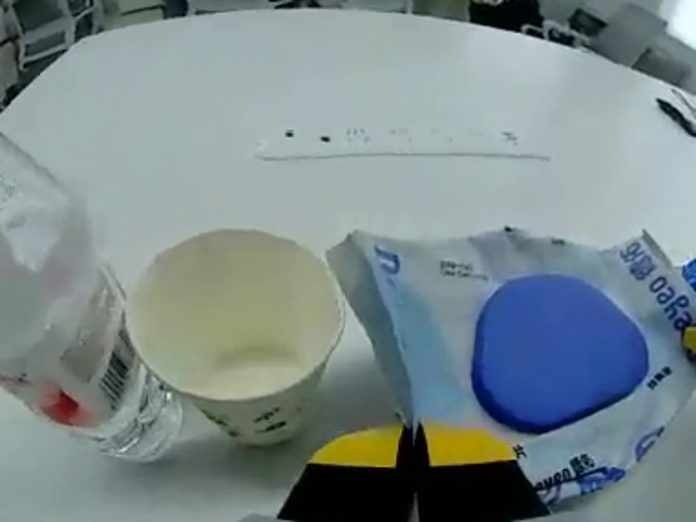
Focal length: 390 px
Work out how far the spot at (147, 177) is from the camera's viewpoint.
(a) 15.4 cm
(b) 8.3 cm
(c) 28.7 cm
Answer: (c)
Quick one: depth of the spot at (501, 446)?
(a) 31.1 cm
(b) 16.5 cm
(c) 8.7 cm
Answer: (c)
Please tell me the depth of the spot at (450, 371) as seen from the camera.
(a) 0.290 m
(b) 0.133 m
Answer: (b)
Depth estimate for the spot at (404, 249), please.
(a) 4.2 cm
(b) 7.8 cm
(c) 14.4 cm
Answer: (c)
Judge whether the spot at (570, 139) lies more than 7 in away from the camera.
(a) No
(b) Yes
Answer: (b)
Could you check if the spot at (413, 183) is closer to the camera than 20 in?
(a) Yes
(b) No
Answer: (a)
